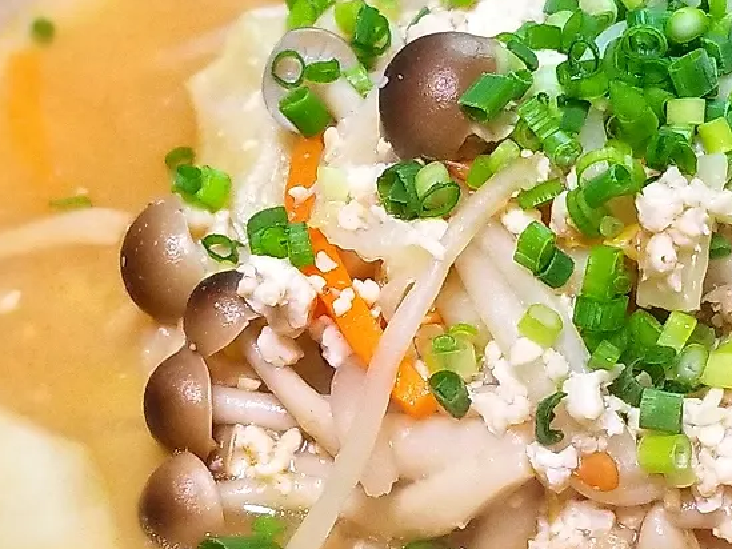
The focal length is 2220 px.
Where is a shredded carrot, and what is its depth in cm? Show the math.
Location: (344, 287)
Edges: (290, 163), (410, 416)
Size in pixels = √((410 − 290)² + (416 − 163)²) = 280 px
Actual size ≈ 3.8 cm
Depth = focal length × actual size / size in pixels = 2220 × 3.8 / 280 = 30.1 cm
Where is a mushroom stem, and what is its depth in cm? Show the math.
Location: (295, 397)
Edges: (242, 339), (338, 445)
Size in pixels = √((338 − 242)² + (445 − 339)²) = 143 px
Actual size ≈ 1.9 cm
Depth = focal length × actual size / size in pixels = 2220 × 1.9 / 143 = 29.5 cm
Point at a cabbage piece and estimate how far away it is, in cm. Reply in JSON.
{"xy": [50, 519], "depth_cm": 30.4}
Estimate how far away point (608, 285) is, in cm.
28.8
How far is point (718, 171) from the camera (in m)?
0.291
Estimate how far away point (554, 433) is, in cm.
28.8
